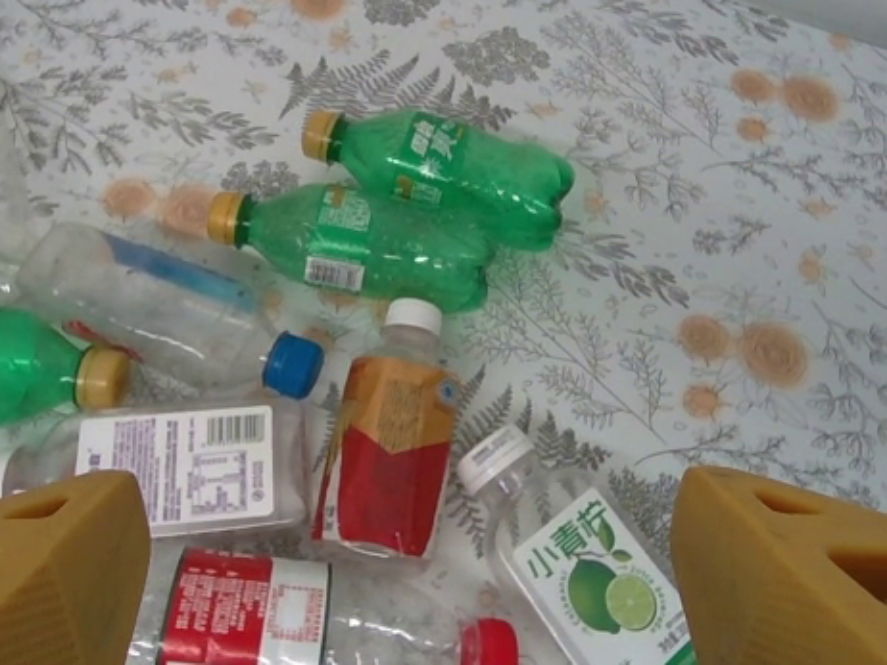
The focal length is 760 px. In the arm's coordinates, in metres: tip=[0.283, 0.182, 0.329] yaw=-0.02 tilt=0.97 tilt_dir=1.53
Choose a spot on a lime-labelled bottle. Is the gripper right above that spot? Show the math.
Lime-labelled bottle: at (586, 581)
Going straight down, the gripper lands at: (388, 618)
Gap right in the image ≈ 0.090 m
Gap up in the image ≈ 0.014 m
Image right, in the arm's axes = (cos(yaw), sin(yaw)) = (cos(-0.02), sin(-0.02)) = (1.000, -0.020)
Image up, in the arm's axes = (-sin(yaw), cos(yaw)) = (0.020, 1.000)
Move = gap right × image right + gap up × image up = 0.090 × (1.000, -0.020) + 0.014 × (0.020, 1.000) = (0.090, 0.012) m
Target = tip + move = (0.283, 0.182) + (0.090, 0.012) = (0.373, 0.194) m
Distance to move = √(0.090² + 0.012²) = 0.091 m
Lined up (within 0.02 m)? 0.091 ≥ 0.02, so no
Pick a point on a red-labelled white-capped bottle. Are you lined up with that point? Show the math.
Red-labelled white-capped bottle: at (388, 446)
Going straight down, the gripper lands at: (388, 618)
Gap right in the image ≈ 0.000 m
Gap up in the image ≈ 0.070 m
Image right, in the arm's axes = (cos(yaw), sin(yaw)) = (cos(-0.02), sin(-0.02)) = (1.000, -0.020)
Image up, in the arm's axes = (-sin(yaw), cos(yaw)) = (0.020, 1.000)
Move = gap right × image right + gap up × image up = 0.000 × (1.000, -0.020) + 0.070 × (0.020, 1.000) = (0.001, 0.070) m
Target = tip + move = (0.283, 0.182) + (0.001, 0.070) = (0.284, 0.252) m
Distance to move = √(0.001² + 0.070²) = 0.070 m
Lined up (within 0.02 m)? 0.070 ≥ 0.02, so no
